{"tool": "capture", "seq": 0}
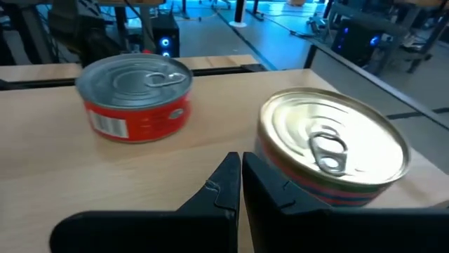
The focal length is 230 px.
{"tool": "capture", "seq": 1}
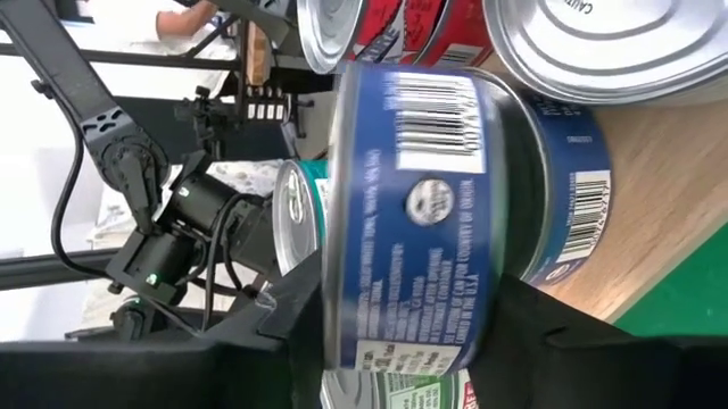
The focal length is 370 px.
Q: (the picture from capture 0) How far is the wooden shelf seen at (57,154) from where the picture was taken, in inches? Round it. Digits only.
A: 6
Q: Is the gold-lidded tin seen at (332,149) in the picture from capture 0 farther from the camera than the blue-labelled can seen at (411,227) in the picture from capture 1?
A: yes
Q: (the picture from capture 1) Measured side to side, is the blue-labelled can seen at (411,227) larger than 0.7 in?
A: yes
